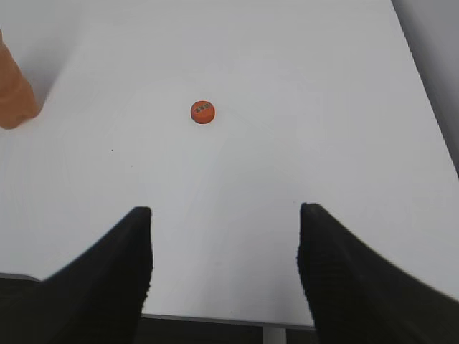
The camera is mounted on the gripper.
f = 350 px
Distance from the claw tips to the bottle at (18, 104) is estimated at 37.4 cm.
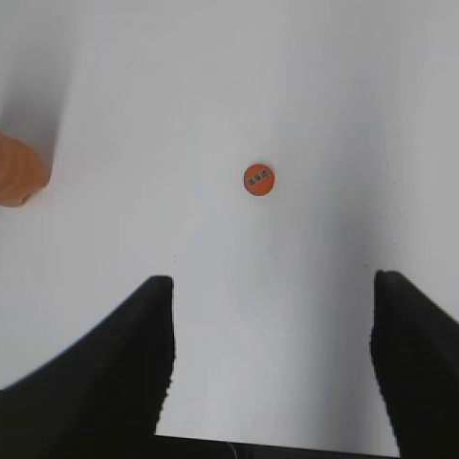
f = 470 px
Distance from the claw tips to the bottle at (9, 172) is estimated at 35.8 cm.
